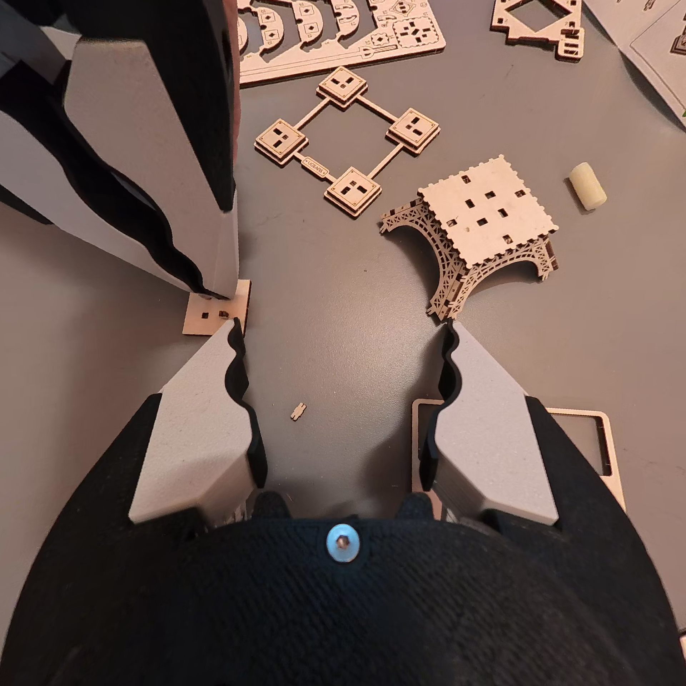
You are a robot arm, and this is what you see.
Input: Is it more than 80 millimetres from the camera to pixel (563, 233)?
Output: yes
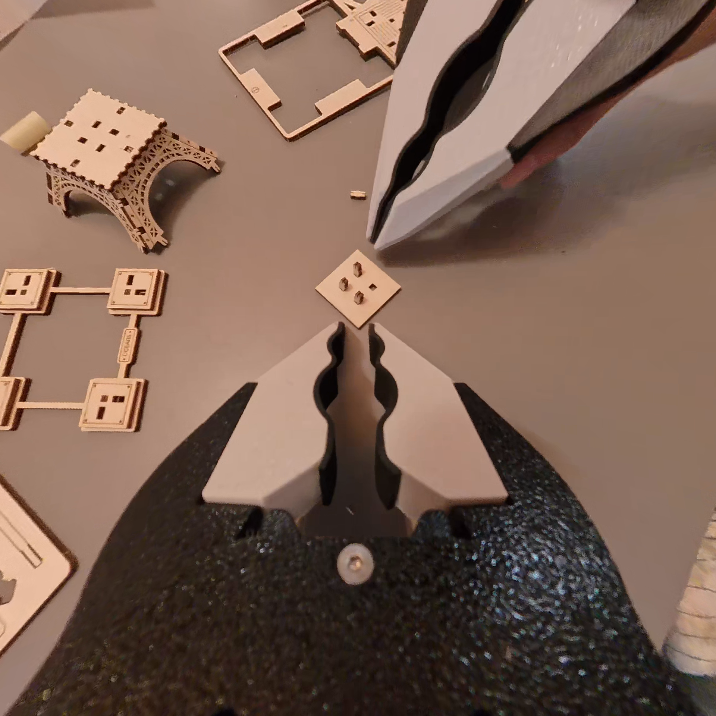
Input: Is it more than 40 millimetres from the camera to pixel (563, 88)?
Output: yes
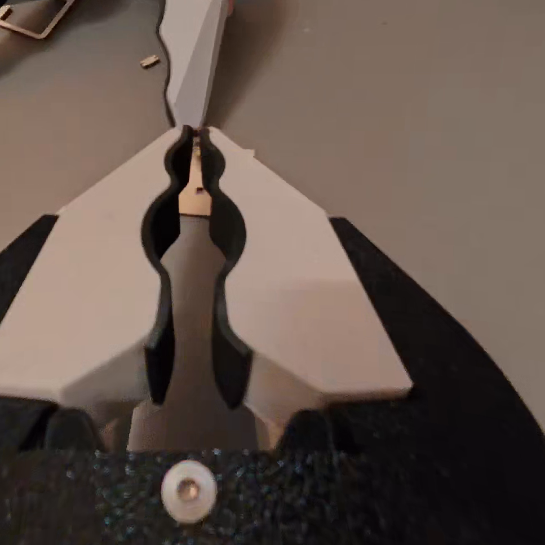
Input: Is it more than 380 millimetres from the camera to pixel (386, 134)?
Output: no
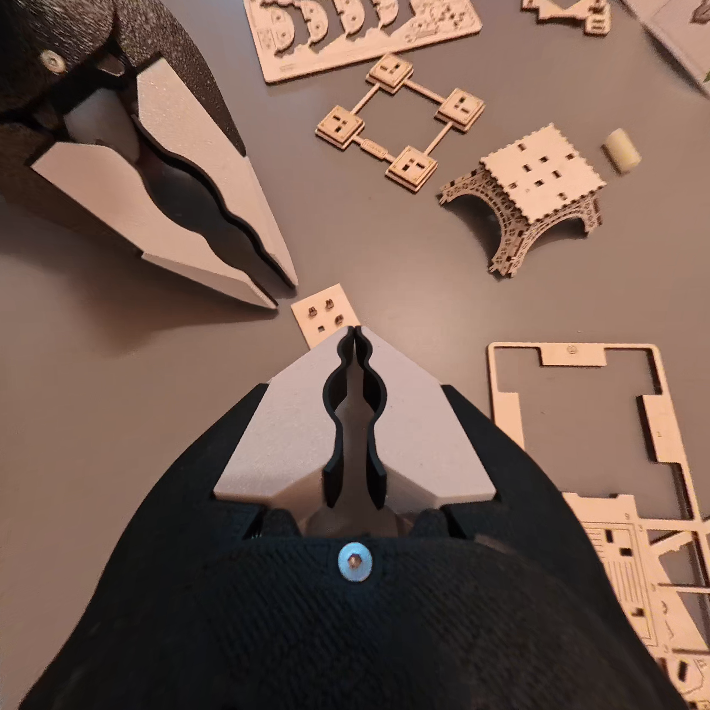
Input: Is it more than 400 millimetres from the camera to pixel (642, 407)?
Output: no
